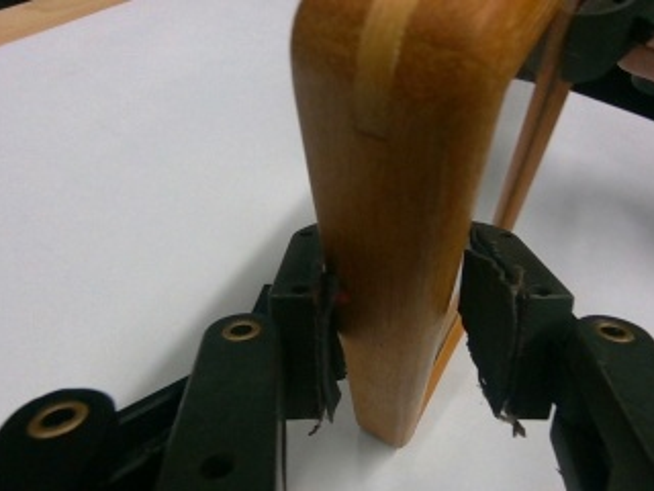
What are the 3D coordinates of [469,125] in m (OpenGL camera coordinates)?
(0.016, 0.014, -0.049)

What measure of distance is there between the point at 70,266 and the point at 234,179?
9.9 cm

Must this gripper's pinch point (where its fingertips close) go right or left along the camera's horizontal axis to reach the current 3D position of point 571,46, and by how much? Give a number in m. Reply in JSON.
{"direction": "right", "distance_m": 0.054}

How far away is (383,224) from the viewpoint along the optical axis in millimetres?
66

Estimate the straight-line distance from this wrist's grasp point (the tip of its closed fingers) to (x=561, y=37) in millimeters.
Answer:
83

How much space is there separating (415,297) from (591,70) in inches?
4.20

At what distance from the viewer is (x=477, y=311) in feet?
0.276

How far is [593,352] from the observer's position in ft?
0.198

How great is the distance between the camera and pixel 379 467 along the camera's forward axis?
0.170 metres

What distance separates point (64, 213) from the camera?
24.1 cm

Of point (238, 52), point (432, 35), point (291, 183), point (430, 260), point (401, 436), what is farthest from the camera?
point (238, 52)

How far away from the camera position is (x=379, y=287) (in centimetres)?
8.0

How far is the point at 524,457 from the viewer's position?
0.177 meters

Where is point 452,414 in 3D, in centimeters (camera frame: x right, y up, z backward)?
(5.4, -7.3, -18.7)

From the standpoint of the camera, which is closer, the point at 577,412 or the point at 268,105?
the point at 577,412

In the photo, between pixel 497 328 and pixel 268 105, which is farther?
pixel 268 105

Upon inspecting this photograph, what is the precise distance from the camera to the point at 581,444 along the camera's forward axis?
0.061 meters

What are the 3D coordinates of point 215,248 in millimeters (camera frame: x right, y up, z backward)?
(-57, -2, -236)

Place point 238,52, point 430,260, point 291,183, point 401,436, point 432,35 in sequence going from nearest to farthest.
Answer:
1. point 432,35
2. point 430,260
3. point 401,436
4. point 291,183
5. point 238,52

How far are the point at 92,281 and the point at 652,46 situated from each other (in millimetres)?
280

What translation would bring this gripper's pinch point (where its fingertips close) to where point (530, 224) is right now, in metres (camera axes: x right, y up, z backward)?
(0.112, 0.016, -0.165)

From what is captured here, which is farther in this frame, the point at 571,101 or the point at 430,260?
the point at 571,101

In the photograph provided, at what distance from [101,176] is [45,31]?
0.630ft

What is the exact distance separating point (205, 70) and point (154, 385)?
26.0 cm

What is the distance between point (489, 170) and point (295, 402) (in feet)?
0.889

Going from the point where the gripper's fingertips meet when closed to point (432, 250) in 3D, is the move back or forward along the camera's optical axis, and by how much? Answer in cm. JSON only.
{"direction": "back", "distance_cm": 4.3}

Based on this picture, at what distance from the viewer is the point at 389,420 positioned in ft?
0.500
